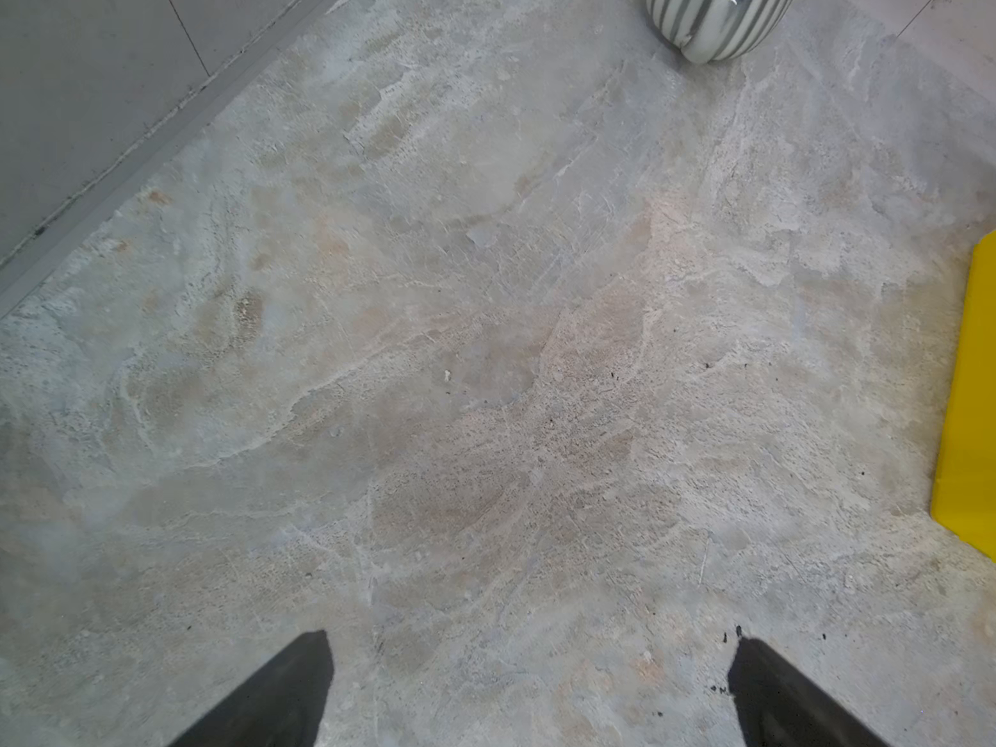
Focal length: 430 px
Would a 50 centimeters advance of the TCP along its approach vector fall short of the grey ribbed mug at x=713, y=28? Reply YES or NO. NO.
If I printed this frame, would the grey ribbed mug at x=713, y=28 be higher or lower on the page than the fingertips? Higher.
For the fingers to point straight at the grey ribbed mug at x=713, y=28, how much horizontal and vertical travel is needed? 11.1 centimeters right; 15.8 centimeters up.
